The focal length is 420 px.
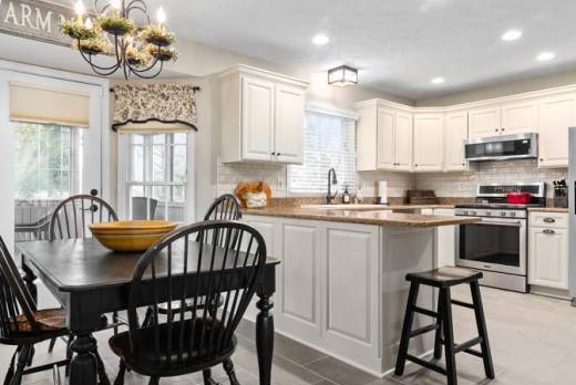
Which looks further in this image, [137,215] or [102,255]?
[137,215]

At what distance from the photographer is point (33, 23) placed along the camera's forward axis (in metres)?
3.04

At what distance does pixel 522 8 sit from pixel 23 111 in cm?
409

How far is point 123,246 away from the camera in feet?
6.89

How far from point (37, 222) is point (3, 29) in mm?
1584

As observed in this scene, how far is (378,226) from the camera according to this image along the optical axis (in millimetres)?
2501

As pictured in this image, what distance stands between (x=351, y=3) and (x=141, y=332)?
9.00 feet

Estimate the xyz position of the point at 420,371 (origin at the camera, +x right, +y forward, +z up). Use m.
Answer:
(0.80, 2.58, -1.08)

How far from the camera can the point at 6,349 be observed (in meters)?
2.89

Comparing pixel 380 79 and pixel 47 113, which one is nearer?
pixel 47 113

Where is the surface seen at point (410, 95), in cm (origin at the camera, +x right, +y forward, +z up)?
(179, 626, 142)

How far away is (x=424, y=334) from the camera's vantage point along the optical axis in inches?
109

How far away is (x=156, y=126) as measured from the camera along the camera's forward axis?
400 cm

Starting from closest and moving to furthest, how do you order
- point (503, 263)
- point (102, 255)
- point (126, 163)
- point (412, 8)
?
point (102, 255) < point (412, 8) < point (126, 163) < point (503, 263)

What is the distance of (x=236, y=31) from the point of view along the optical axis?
380 centimetres

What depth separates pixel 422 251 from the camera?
8.90 feet

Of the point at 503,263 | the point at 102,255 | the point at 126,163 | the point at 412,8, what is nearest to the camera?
the point at 102,255

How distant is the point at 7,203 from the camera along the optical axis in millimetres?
3445

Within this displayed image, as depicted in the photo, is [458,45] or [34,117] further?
[458,45]

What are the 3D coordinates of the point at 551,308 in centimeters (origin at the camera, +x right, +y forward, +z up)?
(246, 403, -108)

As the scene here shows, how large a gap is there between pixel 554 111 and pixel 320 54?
2.71m

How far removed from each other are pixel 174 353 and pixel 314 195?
3602mm

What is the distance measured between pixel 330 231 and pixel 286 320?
85 cm
